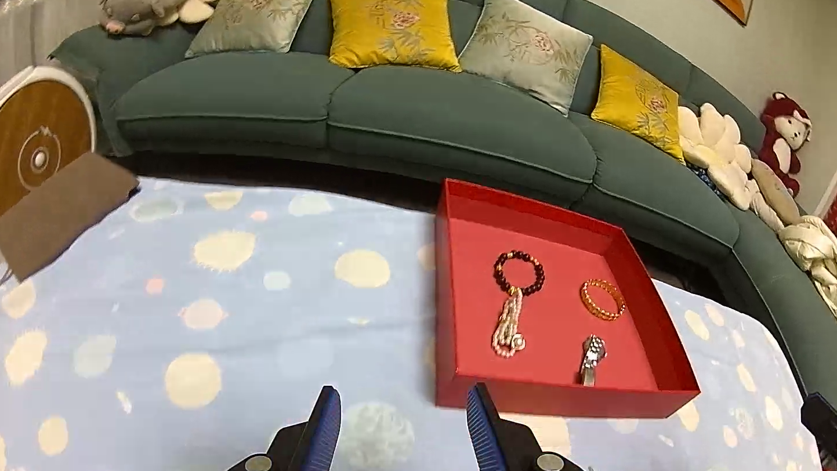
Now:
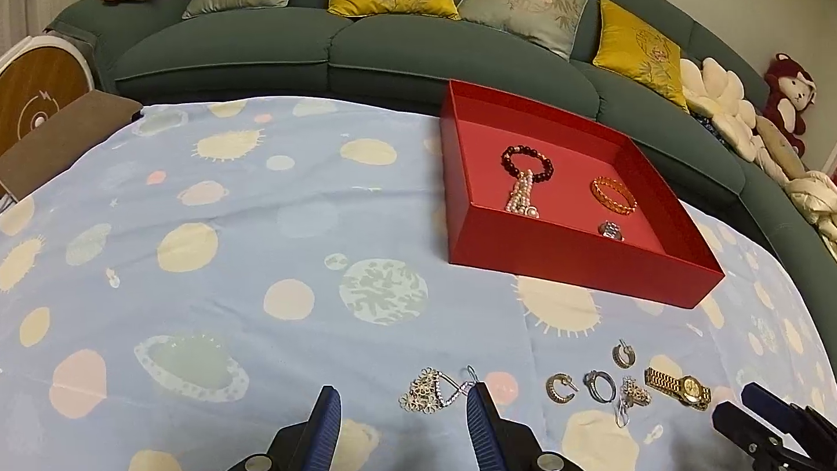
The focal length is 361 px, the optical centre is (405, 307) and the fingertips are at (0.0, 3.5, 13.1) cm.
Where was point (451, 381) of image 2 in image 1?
out of view
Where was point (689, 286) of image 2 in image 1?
[666, 404]
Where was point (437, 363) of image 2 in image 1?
out of view
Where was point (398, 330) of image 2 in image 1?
out of view
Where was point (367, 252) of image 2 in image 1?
[360, 395]
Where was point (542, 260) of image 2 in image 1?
[521, 401]
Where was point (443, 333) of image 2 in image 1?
out of view
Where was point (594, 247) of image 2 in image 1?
[570, 395]
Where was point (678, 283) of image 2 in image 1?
[655, 403]
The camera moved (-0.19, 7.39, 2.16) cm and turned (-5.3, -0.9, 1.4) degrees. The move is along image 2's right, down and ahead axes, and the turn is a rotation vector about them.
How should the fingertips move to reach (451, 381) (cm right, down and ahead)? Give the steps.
Same point in image 1: out of view, so can't triangulate
Depth by eye ~ 18.2 cm
Right of the camera ~ 2.4 cm
Down from the camera ~ 3.9 cm
From the fingertips = (right, down, depth) - fingertips = (2.4, 3.9, 18.2) - (0.0, 3.5, 13.1) = (2.4, 0.4, 5.1) cm
Between the fingers? no
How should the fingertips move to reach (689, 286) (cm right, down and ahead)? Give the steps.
Same point in image 1: (666, 404)
Lens distortion: too large to triangulate
Depth by eye ~ 22.6 cm
Right of the camera ~ 23.2 cm
Down from the camera ~ -1.6 cm
From the fingertips = (right, down, depth) - fingertips = (23.2, -1.6, 22.6) - (0.0, 3.5, 13.1) = (23.2, -5.1, 9.5) cm
Between the fingers? no
